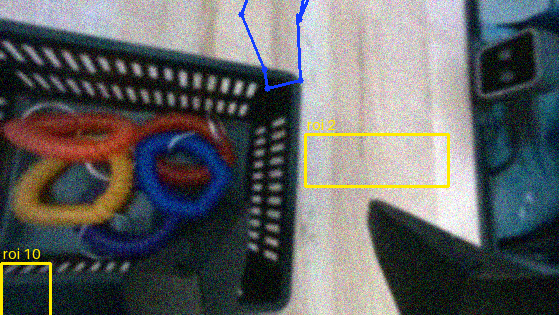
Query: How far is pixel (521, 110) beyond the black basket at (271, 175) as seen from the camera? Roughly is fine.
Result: 7 cm.
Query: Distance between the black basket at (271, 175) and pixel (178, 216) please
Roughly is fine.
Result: 6 cm.
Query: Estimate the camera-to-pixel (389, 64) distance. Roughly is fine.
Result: 22 cm.
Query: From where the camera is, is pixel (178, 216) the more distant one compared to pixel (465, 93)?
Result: No.
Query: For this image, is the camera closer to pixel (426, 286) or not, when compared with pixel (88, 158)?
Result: Yes.
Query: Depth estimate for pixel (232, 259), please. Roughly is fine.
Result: 8 cm.
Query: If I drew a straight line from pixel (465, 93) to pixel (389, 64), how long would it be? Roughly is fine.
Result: 8 cm.
